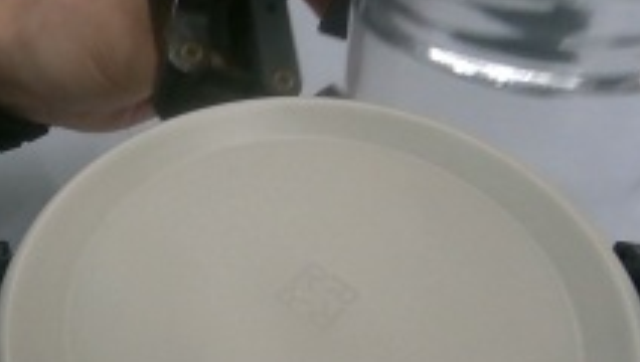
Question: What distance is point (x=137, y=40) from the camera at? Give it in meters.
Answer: 0.21 metres

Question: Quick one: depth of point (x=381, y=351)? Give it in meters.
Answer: 0.07 metres

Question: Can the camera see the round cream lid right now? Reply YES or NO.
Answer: YES

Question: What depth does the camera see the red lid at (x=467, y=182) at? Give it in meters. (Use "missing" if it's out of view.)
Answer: missing

